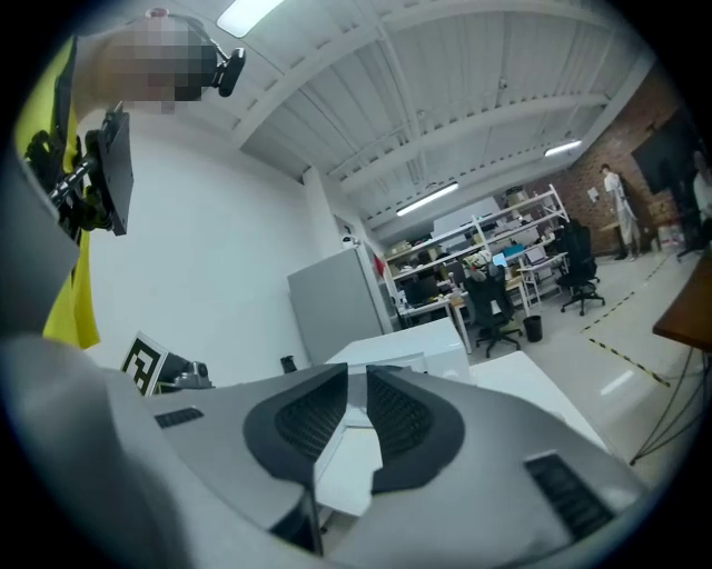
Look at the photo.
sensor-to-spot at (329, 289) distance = 37.9 inches
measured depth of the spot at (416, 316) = 123.2 inches
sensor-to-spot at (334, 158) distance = 71.6 inches
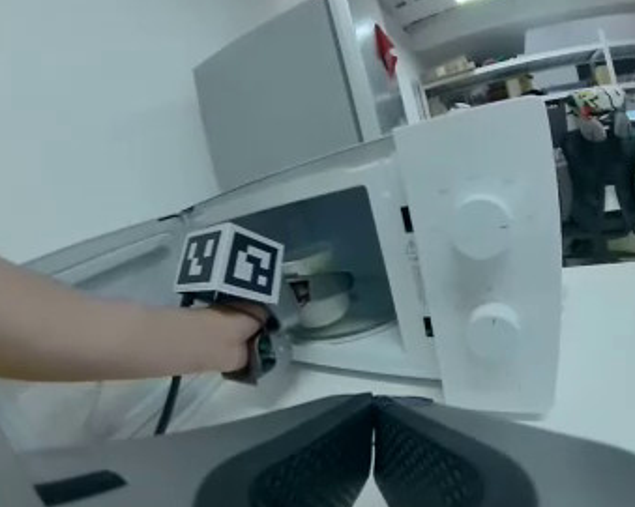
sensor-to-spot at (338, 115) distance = 25.8 inches
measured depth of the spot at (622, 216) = 42.7 inches
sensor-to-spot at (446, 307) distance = 7.5 inches
